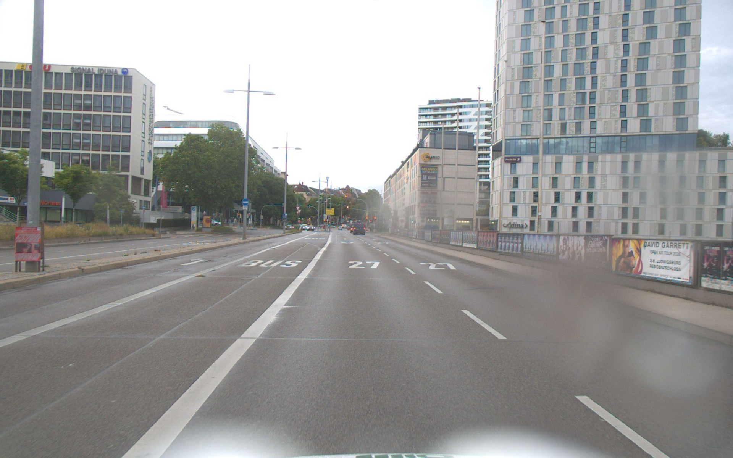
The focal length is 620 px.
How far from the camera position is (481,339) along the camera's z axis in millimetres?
8475

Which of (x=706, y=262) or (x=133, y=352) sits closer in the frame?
(x=133, y=352)

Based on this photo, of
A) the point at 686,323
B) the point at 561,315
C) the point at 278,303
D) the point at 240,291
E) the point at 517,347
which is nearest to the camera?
the point at 517,347

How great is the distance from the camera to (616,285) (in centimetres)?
1528

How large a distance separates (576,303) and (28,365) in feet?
32.5

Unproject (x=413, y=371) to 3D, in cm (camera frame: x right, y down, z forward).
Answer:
(43, 147, 649)

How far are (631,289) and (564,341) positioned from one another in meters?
6.37

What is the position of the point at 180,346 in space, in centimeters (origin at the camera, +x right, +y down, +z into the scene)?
(-243, 146, 780)

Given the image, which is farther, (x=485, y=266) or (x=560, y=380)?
(x=485, y=266)

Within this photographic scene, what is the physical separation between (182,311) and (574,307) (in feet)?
24.6

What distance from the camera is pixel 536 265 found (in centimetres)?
2270

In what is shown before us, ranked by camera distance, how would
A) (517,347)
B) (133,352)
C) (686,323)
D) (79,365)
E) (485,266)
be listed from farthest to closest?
(485,266) > (686,323) > (517,347) > (133,352) > (79,365)

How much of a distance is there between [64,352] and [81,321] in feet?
7.64

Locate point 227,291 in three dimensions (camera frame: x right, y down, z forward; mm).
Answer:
(-3395, 1466, 14437)

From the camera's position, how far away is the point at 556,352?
25.2 feet

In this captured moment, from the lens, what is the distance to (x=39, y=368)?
21.5 ft

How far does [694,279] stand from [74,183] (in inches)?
1955

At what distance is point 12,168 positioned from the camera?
4143 centimetres

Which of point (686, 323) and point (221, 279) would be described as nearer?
point (686, 323)

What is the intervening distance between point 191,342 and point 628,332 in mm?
6254

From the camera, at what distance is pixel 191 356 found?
23.4 feet

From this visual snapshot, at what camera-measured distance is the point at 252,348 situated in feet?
25.1

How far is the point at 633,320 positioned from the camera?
1039 cm
